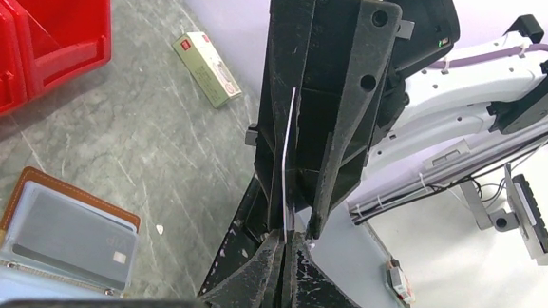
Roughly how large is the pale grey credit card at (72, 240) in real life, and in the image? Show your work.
Real size ≈ 8.5 cm
Edges: (24, 218), (130, 266)
Apparent size = sqrt((130 - 24)^2 + (266 - 218)^2) = 116 px
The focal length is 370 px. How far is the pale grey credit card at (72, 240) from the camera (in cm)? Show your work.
Depth = focal length * real size / apparent size = 370 * 8.5 / 116 = 27.1 cm
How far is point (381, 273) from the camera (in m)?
0.918
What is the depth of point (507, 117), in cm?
44.6
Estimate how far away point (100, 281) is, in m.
0.289
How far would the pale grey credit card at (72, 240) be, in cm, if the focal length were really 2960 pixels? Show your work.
Depth = focal length * real size / apparent size = 2960 * 8.5 / 116 = 216.9 cm
